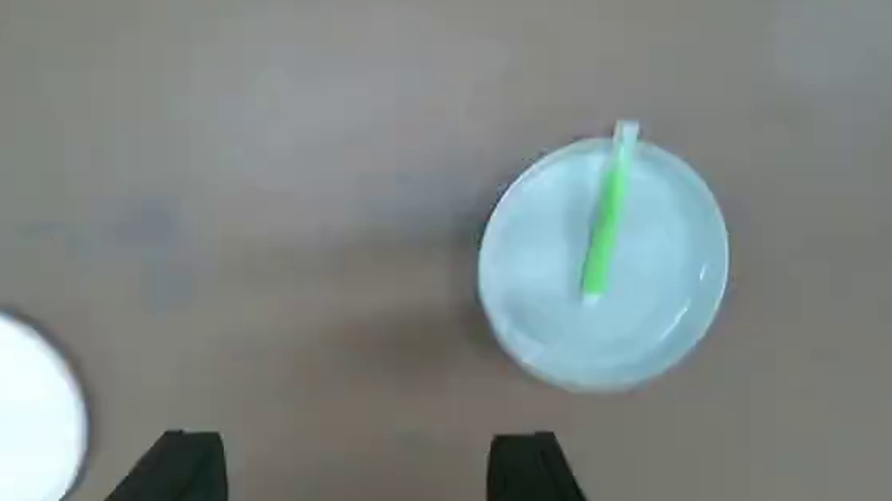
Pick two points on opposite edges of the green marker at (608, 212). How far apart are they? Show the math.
Actual size ≈ 13.3 cm
Edge pixels: (589, 299), (630, 120)
Size in pixels = √((630 − 589)² + (299 − 120)²) = 184 px
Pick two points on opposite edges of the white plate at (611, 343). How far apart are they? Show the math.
Actual size ≈ 18.5 cm
Edge pixels: (480, 264), (727, 264)
Size in pixels = 727 − 480 = 247 px
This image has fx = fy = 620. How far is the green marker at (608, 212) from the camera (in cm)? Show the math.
Depth = focal length × actual size / size in pixels = 620 × 13.3 / 184 = 44.8 cm
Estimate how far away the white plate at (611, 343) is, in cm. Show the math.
Depth = focal length × actual size / size in pixels = 620 × 18.5 / 247 = 46.4 cm
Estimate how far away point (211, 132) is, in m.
0.451
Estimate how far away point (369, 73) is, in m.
0.448
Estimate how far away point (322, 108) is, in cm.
45.1
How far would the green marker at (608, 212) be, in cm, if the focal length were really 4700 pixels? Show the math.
Depth = focal length × actual size / size in pixels = 4700 × 13.3 / 184 = 339.7 cm
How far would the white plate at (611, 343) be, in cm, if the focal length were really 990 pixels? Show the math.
Depth = focal length × actual size / size in pixels = 990 × 18.5 / 247 = 74.1 cm
